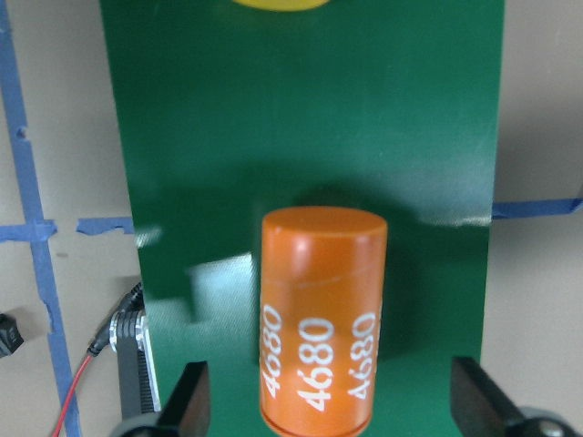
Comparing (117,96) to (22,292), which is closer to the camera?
(117,96)

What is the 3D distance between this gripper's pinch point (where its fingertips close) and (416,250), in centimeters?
6.3

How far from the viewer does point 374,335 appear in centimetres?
15.0

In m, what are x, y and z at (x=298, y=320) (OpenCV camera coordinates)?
(0.001, 0.033, 0.139)

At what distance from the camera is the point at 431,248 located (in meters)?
0.182

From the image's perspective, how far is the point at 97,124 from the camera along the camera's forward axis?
8.81 inches

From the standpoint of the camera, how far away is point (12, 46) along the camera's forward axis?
21.0 cm

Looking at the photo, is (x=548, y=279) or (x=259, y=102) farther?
(x=548, y=279)

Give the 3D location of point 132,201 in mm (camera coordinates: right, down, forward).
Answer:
(-62, -7, 163)

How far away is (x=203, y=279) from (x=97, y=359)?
0.131 m

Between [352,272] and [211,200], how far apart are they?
0.212 ft

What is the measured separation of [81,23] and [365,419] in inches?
8.85

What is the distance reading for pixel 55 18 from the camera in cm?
21.0

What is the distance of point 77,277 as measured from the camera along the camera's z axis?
243 mm

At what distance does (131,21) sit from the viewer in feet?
0.484

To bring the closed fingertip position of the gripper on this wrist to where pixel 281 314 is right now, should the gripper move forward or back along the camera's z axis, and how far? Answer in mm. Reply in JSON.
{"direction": "back", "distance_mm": 18}

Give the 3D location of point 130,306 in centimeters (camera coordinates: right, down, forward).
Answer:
(-9.3, 4.9, 24.1)

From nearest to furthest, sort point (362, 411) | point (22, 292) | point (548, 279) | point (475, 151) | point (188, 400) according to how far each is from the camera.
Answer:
point (188, 400), point (362, 411), point (475, 151), point (22, 292), point (548, 279)

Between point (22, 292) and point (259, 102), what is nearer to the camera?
point (259, 102)

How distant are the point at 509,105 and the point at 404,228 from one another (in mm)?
125

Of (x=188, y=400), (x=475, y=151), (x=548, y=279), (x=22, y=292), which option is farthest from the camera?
(x=548, y=279)

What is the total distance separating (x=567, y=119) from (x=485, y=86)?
123 millimetres

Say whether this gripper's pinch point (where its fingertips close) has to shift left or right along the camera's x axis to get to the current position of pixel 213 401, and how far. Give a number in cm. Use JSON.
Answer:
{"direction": "left", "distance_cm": 4.8}

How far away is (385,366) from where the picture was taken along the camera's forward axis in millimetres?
194

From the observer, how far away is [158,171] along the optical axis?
0.161 m

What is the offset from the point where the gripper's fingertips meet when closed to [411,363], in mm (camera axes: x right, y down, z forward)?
(42, 9, 34)

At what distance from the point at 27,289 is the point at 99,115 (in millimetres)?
109
